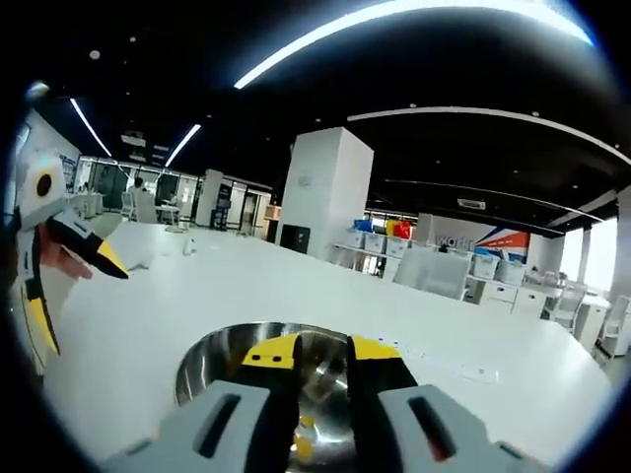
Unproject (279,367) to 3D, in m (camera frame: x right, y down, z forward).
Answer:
(-0.018, 0.052, 0.071)

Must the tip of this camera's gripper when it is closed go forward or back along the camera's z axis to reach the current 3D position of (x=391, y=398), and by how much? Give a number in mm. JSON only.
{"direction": "back", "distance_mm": 80}

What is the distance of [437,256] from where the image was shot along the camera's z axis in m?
1.148

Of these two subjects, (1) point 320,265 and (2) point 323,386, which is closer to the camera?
(2) point 323,386

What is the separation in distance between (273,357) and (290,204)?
10.951 ft

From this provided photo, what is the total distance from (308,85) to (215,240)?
2293 mm

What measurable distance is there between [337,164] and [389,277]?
1.737m

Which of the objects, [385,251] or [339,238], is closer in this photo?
[385,251]

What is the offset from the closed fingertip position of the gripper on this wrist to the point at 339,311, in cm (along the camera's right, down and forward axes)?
(2.7, 13.9, 39.1)

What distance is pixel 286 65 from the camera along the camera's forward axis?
5.915 ft

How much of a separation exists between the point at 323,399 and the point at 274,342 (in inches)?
4.84

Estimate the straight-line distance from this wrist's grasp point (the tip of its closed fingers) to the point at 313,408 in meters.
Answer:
0.114

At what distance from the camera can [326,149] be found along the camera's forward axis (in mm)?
2991

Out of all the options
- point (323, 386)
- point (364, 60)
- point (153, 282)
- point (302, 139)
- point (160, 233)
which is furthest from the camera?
point (302, 139)

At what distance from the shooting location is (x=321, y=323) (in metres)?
0.430

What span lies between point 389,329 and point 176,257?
2.451 feet

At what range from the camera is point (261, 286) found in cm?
59.4

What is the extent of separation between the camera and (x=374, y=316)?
0.514 m

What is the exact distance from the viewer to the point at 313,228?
9.809 ft

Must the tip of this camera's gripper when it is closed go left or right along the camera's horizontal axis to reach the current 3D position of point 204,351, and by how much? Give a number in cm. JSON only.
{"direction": "left", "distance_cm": 12.0}

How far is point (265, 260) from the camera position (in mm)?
957

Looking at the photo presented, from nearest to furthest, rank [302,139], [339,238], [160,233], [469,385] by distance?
1. [469,385]
2. [160,233]
3. [339,238]
4. [302,139]

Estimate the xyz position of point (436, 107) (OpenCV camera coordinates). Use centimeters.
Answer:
(140.0, -163.8, 196.8)

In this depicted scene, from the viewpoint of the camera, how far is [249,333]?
19.7 centimetres

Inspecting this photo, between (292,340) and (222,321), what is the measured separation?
31.6cm

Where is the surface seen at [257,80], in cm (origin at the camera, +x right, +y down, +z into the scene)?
(-90.8, -212.3, 209.9)

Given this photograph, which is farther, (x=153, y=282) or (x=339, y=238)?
(x=339, y=238)
